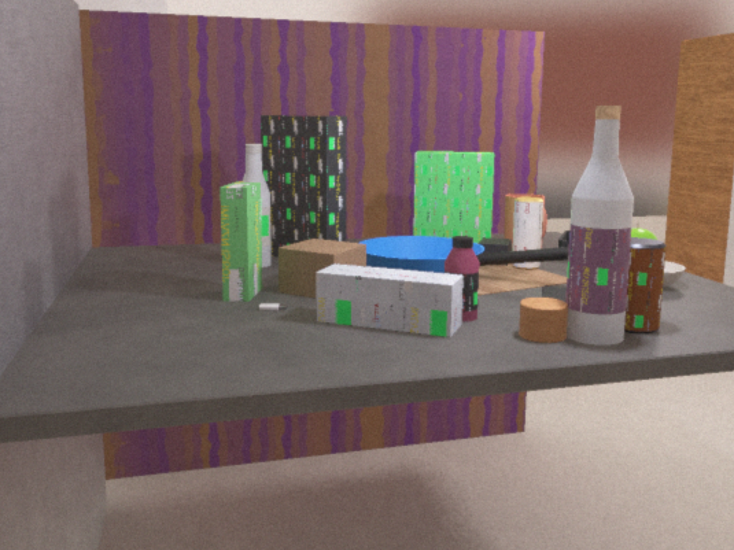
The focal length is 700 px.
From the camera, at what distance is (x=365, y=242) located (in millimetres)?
1362

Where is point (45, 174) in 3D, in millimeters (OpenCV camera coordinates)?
(-480, -150, 1049)

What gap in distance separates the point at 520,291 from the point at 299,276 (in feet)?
1.206

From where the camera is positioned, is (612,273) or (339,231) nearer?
(612,273)

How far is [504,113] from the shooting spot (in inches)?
72.10

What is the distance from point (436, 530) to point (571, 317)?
84.1 cm

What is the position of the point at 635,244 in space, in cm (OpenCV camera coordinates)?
(35.5, -4.0, 92.1)

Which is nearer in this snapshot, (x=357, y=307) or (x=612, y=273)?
(x=612, y=273)

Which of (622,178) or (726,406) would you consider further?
(726,406)

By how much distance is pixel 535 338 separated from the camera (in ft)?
2.969

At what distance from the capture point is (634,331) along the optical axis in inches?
37.06

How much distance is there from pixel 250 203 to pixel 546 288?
0.474m

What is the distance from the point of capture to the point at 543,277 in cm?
126.4

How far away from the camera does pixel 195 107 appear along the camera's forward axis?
163.8cm

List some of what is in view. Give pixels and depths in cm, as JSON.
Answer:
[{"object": "can", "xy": [645, 285], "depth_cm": 92.6}, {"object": "box", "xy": [305, 177], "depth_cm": 134.0}]

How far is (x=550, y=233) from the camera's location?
1.757 metres

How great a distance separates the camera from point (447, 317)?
0.918m

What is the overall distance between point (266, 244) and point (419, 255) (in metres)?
0.304
